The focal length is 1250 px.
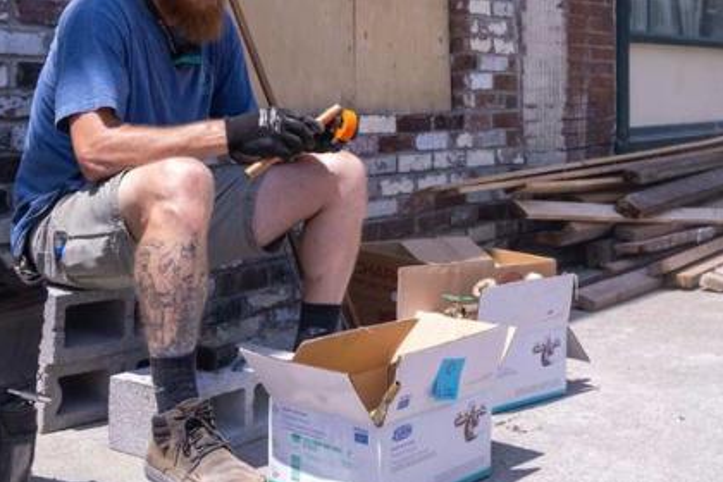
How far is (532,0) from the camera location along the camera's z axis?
6.09 meters

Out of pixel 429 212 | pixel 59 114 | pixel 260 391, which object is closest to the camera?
pixel 59 114

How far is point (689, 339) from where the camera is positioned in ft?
16.0

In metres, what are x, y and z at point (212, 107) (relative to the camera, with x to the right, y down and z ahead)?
(-0.43, -0.39, 3.64)

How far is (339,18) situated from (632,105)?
2.88 metres

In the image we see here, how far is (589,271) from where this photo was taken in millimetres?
6199

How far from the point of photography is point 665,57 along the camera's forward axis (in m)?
7.78

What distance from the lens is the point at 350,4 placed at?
5048 millimetres

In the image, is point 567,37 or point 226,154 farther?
point 567,37

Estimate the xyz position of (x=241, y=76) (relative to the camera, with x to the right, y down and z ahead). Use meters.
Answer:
(-0.35, -0.49, 3.69)

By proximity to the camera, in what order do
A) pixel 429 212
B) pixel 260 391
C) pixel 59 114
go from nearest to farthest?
1. pixel 59 114
2. pixel 260 391
3. pixel 429 212

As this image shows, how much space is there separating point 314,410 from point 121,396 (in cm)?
65

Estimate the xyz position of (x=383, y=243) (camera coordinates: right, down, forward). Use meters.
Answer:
(0.08, 0.01, 4.69)

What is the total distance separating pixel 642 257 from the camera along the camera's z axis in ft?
20.7

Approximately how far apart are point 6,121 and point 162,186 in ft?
2.68

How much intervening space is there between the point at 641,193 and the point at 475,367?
138 inches

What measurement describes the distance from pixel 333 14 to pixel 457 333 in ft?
6.90

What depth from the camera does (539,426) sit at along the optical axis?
3.71 meters

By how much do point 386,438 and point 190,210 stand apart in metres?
0.71

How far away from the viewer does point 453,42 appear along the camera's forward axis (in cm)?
565

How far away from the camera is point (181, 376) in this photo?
316 centimetres

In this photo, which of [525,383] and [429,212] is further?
[429,212]
